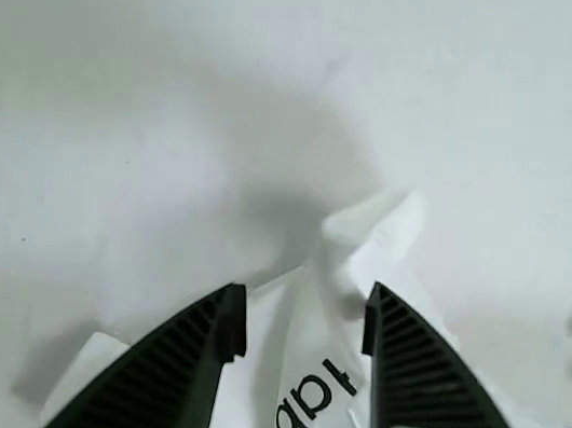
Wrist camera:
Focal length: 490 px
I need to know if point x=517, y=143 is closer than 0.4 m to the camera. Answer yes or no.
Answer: yes
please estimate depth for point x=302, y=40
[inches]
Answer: I'd say 6.8 in.
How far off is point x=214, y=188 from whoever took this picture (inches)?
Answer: Around 7.1 in.
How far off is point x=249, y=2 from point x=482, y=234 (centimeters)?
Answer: They're about 12.4 cm apart.
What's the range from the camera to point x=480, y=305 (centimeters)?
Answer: Point x=480, y=305 sits about 20.4 cm away.
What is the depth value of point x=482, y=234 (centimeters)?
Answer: Its depth is about 19.7 cm.
